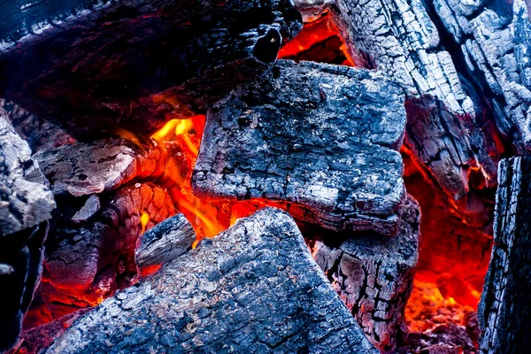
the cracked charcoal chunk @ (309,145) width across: 8.7cm
